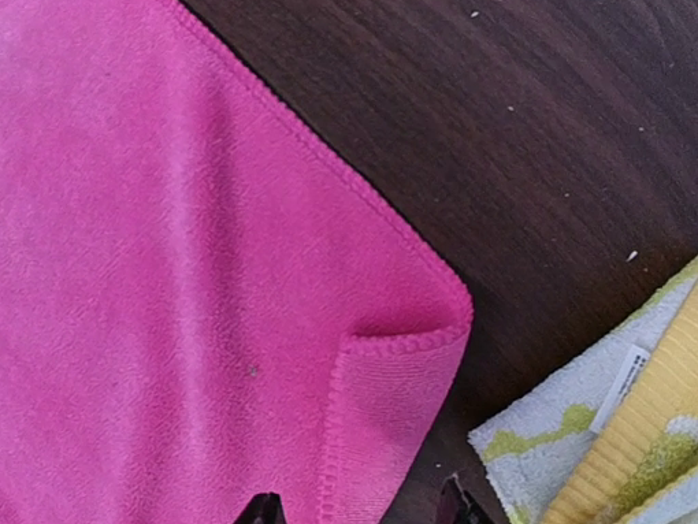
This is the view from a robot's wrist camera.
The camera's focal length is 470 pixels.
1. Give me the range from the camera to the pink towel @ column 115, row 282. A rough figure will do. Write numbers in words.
Fifteen centimetres
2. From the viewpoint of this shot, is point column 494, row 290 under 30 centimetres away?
Yes
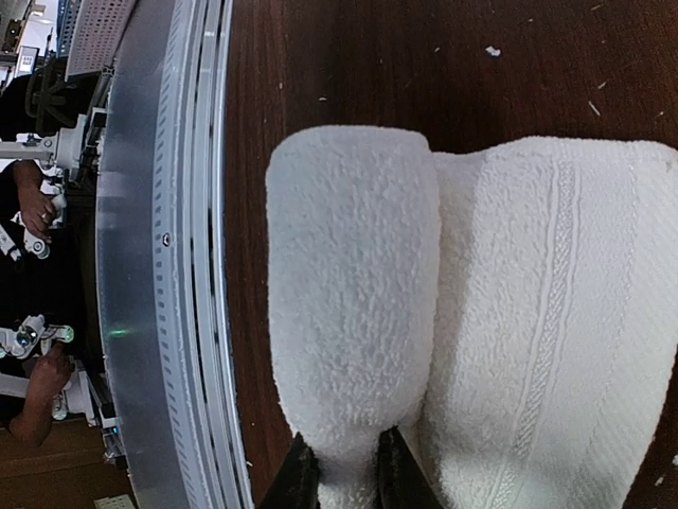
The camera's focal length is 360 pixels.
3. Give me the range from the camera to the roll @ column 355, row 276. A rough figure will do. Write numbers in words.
Eight centimetres
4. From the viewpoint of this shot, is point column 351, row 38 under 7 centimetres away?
No
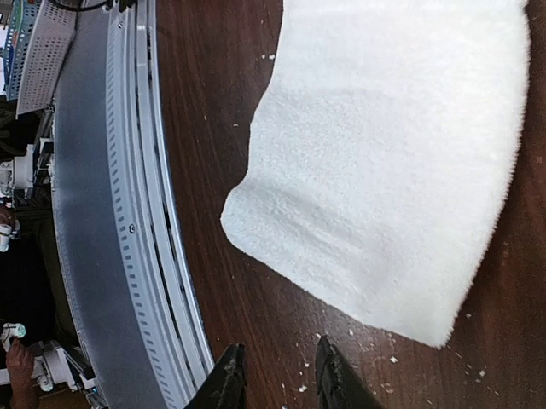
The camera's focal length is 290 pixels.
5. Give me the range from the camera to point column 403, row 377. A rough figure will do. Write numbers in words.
Thirteen centimetres
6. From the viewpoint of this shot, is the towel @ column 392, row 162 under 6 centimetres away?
No
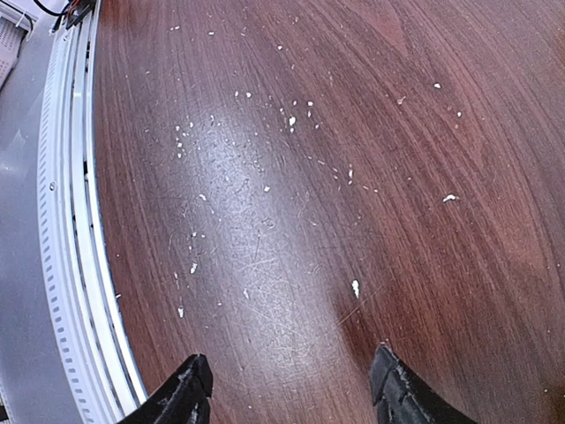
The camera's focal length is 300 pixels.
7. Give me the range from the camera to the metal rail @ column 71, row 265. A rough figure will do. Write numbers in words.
Twenty-four centimetres
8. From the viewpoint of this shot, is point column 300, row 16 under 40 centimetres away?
Yes
